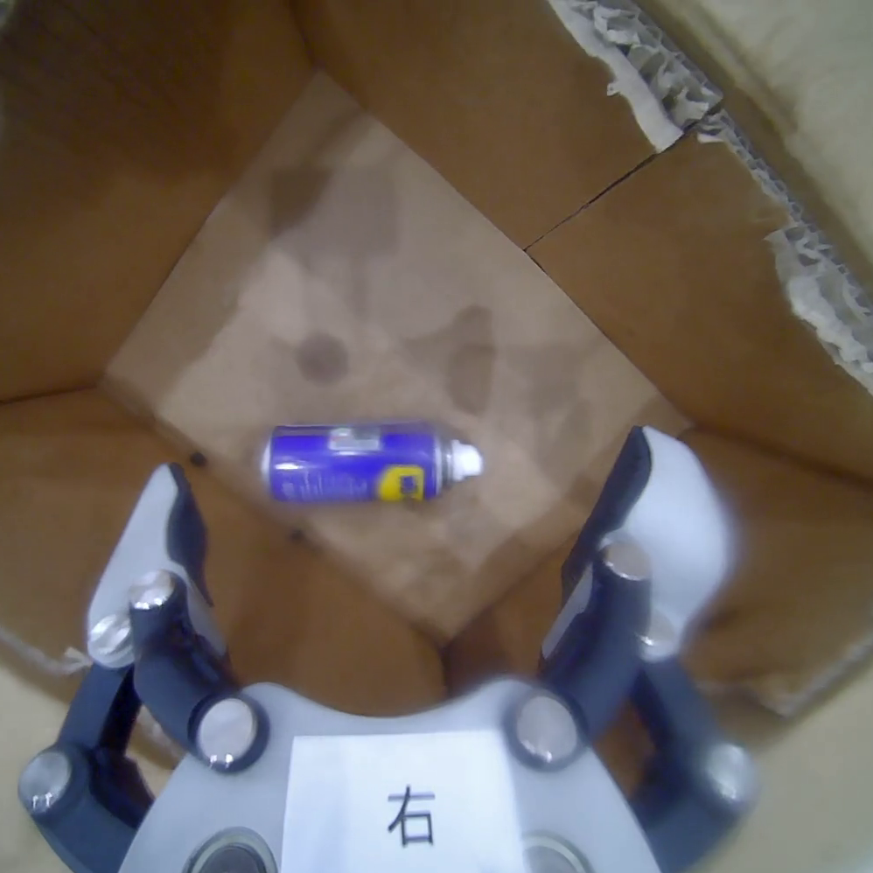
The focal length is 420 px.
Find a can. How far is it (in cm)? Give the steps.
Position in the image: (365, 464)
Opposite edges: (261, 467), (482, 459)
Size in pixels = sqrt((482 - 261)^2 + (467 - 459)^2) = 221 px
True size ≈ 12.1 cm
Distance from the camera = focal length * true size / size in pixels = 420 * 12.1 / 221 = 23.0 cm
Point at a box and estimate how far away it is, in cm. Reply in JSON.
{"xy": [23, 261], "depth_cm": 14.7}
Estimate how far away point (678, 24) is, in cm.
7.7
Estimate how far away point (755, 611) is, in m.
0.156
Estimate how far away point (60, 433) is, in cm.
20.6
